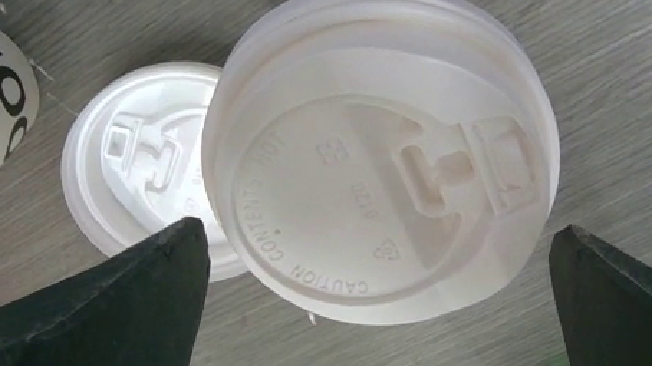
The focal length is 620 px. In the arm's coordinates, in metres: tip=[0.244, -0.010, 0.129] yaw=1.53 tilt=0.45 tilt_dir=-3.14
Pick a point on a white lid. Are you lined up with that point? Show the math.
White lid: at (382, 141)
Spot straight below the gripper: (377, 233)
Error right in the image ~ 0.001 m
Error up in the image ~ 0.025 m
Image right, in the arm's axes = (cos(yaw), sin(yaw)) = (cos(1.53), sin(1.53)) = (0.041, 0.999)
Image up, in the arm's axes = (-sin(yaw), cos(yaw)) = (-0.999, 0.041)
Move = error right * image right + error up * image up = 0.001 * (0.041, 0.999) + 0.025 * (-0.999, 0.041) = (-0.025, 0.002) m
New position = tip + move = (0.244, -0.010) + (-0.025, 0.002) = (0.219, -0.008) m
Length of the move = sqrt((-0.025)**2 + 0.002**2) = 0.025 m
Lined up (within 0.02 m)? 0.025 >= 0.02, so no
